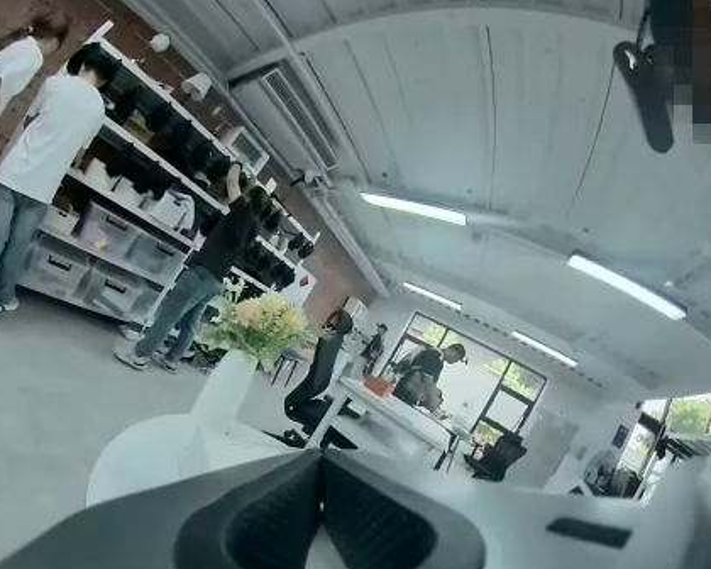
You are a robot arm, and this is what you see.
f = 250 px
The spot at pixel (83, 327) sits 1.25 m from the camera.
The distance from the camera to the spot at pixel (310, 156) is 2.79 m.
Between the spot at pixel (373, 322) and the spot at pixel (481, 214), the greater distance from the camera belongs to the spot at pixel (373, 322).
